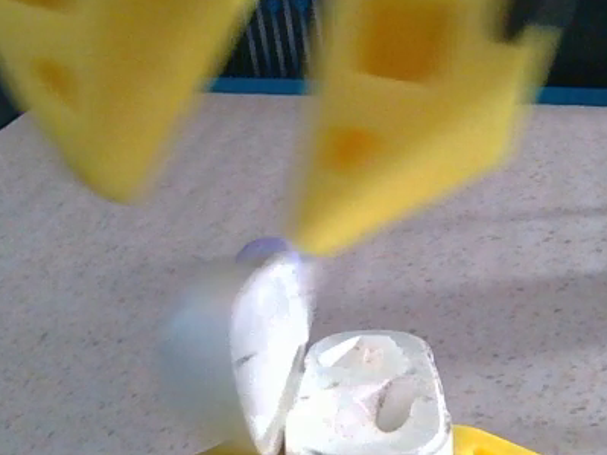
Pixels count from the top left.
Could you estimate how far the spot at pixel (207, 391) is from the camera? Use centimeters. Maybe 6.5 centimeters.
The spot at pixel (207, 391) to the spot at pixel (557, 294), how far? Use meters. Just about 0.387 meters.
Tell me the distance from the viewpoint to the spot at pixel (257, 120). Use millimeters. The depth is 679 millimeters.
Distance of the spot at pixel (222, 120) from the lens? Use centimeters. Depth: 69.1 centimeters.
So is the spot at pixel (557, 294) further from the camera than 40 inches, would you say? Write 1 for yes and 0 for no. 0
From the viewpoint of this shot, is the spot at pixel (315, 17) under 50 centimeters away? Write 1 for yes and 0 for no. 0
